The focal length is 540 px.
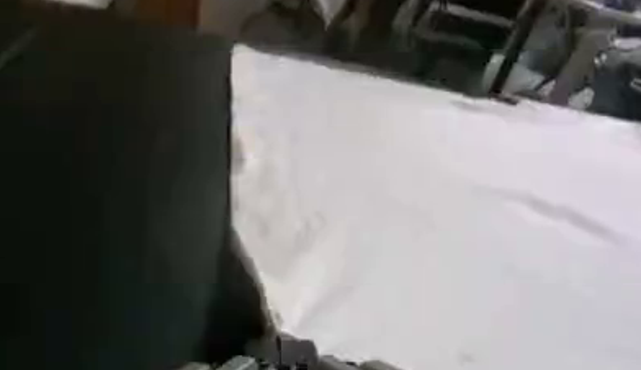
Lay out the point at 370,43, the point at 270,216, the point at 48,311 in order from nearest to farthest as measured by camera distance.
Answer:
1. the point at 48,311
2. the point at 270,216
3. the point at 370,43

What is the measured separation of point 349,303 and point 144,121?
246 mm

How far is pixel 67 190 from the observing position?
1.129 ft

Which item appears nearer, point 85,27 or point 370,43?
point 85,27

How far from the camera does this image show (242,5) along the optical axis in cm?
386.3

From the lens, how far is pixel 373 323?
300 mm

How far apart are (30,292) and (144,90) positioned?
0.271 metres

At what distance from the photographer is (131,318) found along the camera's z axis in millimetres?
272

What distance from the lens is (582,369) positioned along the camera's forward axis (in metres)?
0.317

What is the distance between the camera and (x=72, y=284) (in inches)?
10.98

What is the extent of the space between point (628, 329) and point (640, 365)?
33 mm

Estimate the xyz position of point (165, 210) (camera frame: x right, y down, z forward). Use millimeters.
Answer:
(-105, 17, 355)

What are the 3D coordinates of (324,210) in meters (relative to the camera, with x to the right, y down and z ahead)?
(0.002, 0.018, 0.383)

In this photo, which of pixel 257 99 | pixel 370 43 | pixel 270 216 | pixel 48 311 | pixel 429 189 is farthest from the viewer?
pixel 370 43

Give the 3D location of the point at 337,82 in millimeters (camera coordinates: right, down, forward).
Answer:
(16, -110, 598)

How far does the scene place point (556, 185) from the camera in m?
0.511

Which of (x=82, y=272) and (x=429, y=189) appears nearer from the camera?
(x=82, y=272)

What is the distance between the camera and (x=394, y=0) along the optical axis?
170.8 centimetres

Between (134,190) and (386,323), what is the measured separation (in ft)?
0.629

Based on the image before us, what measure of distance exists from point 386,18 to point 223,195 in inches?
56.91

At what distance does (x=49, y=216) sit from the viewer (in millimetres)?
318

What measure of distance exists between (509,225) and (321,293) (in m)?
0.191

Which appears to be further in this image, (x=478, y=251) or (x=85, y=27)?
(x=85, y=27)
